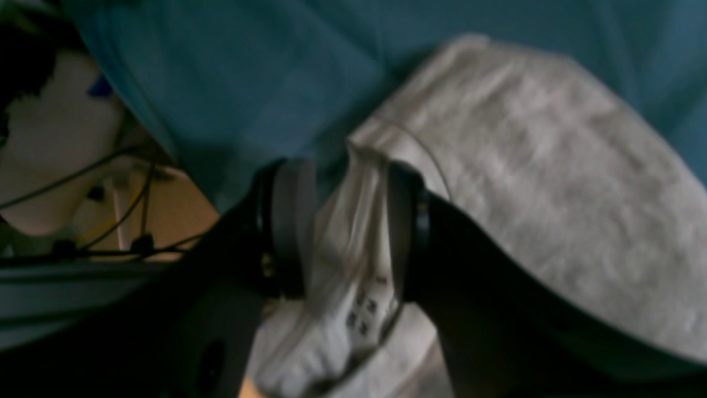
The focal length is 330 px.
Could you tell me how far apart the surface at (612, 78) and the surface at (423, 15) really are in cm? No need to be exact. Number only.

12

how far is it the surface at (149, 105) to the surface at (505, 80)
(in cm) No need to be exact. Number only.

30

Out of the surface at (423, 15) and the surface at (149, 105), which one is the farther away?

surface at (149, 105)

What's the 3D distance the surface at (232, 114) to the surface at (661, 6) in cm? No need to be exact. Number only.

28

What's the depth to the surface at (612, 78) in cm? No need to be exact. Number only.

18

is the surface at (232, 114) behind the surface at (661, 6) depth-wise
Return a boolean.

True

